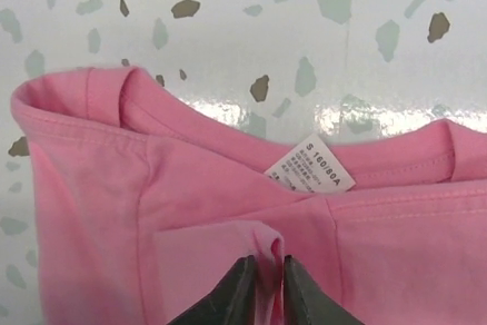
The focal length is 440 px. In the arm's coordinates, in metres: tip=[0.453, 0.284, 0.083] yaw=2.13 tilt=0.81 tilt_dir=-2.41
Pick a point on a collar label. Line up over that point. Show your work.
Collar label: pixel (311, 165)
Spot straight below the gripper: (270, 265)
Error right in the image ≈ 0.009 m
Error up in the image ≈ 0.037 m
Image right, in the arm's axes = (cos(yaw), sin(yaw)) = (cos(2.13), sin(2.13)) = (-0.531, 0.848)
Image up, in the arm's axes = (-sin(yaw), cos(yaw)) = (-0.848, -0.531)
Move = error right * image right + error up * image up = 0.009 * (-0.531, 0.848) + 0.037 * (-0.848, -0.531) = (-0.036, -0.012) m
Goal = tip + move = (0.453, 0.284) + (-0.036, -0.012) = (0.417, 0.272) m
Length of the move = sqrt((-0.036)^2 + (-0.012)^2) = 0.038 m
Lined up before moving (within 0.02 m)? 0.038 >= 0.02, so no
